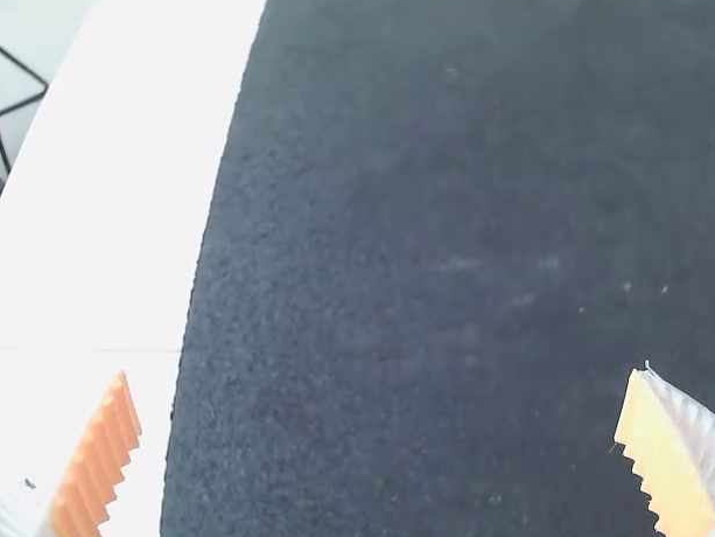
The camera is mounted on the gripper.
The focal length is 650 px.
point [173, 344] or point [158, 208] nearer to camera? Point [173, 344]
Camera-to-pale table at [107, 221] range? ~50.4 cm
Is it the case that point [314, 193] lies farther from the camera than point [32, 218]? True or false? False
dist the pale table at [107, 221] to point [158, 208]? ~5.0 cm
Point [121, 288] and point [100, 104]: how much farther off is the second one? ~12.8 cm
